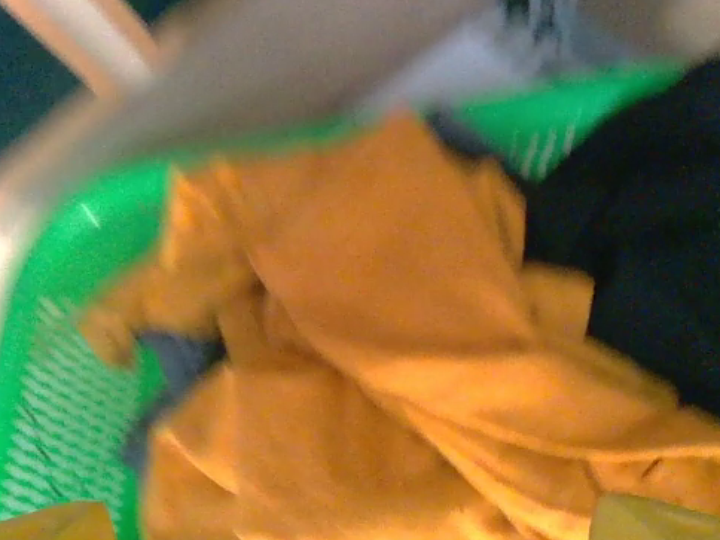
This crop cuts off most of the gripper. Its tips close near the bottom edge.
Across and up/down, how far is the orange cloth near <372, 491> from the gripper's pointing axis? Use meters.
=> It's 0.008 meters right and 0.054 meters down in the gripper's frame.
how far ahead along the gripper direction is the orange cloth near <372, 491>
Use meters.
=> Something like 0.066 meters.
